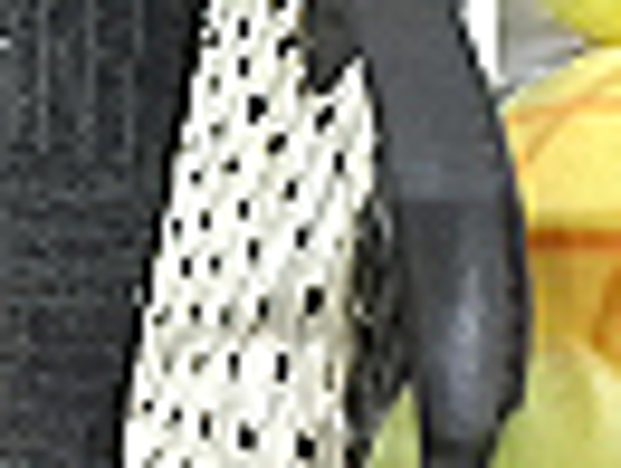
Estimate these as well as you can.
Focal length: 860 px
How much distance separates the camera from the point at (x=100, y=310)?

29.8cm.

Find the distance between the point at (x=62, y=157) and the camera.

29.6cm.

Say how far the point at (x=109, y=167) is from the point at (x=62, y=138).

1.9cm.

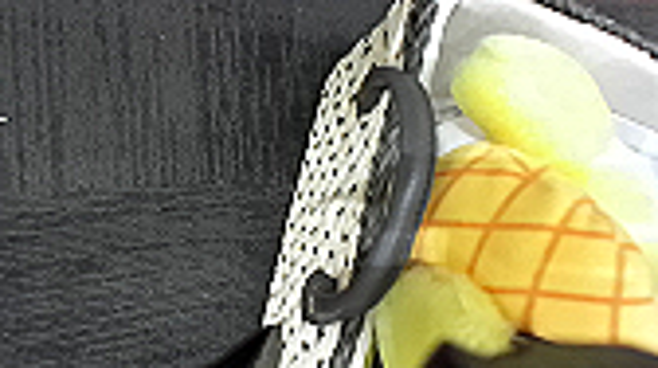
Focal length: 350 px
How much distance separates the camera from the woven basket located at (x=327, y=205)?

25.2cm.

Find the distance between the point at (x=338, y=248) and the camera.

21.3cm.

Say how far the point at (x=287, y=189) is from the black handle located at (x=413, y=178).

21.2cm.

